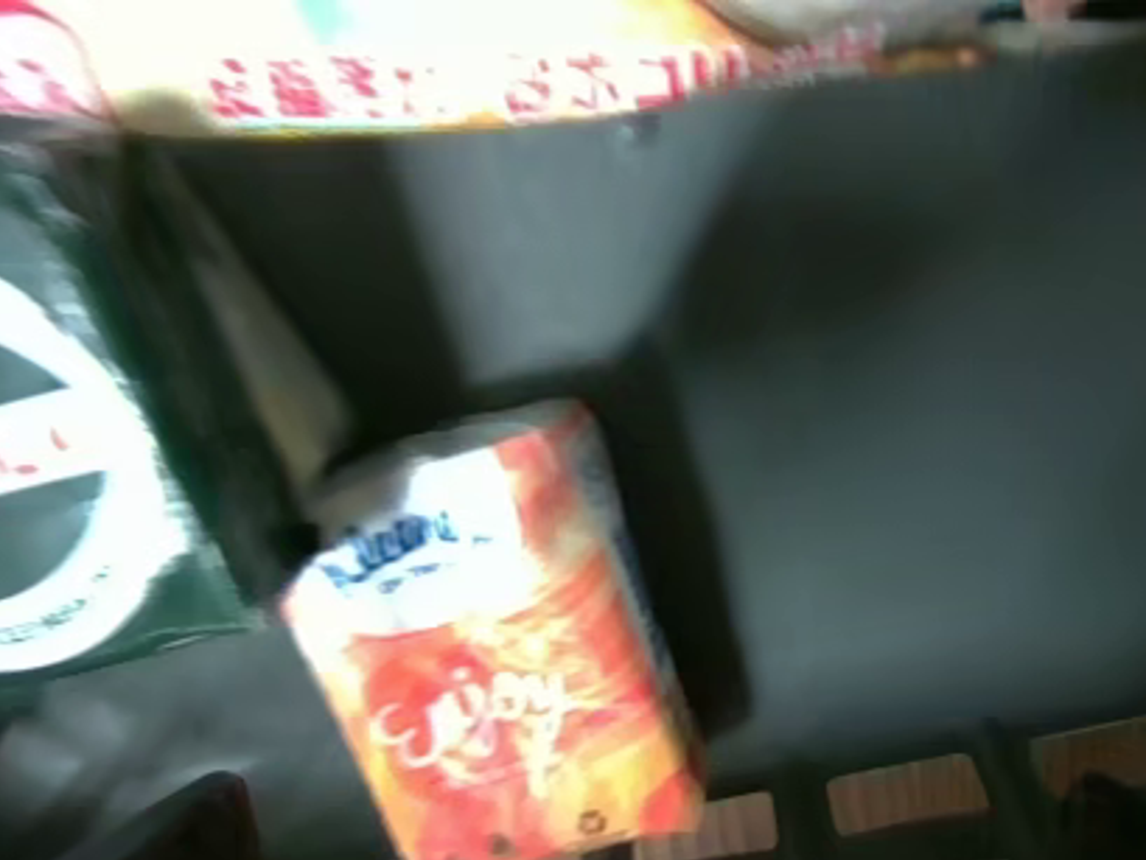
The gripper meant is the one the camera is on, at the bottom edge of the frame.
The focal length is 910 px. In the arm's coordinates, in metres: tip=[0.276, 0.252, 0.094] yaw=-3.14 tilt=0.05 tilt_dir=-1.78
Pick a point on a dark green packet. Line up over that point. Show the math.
Dark green packet: pixel (26, 519)
Where the gripper would land: (636, 578)
Offset right in the picture ≈ -0.075 m
Offset up in the picture ≈ 0.022 m
Picture right, in the arm's axes = (cos(yaw), sin(yaw)) = (cos(-3.14), sin(-3.14)) = (-1.000, -0.002)
Picture up, in the arm's axes = (-sin(yaw), cos(yaw)) = (0.002, -1.000)
Move = offset right × picture right + offset up × picture up = -0.075 × (-1.000, -0.002) + 0.022 × (0.002, -1.000) = (0.075, -0.022) m
Goal = tip + move = (0.276, 0.252) + (0.075, -0.022) = (0.351, 0.230) m
Length of the move = √(0.075² + (-0.022)²) = 0.078 m
Lined up before the move (within 0.02 m)? 0.078 ≥ 0.02, so no
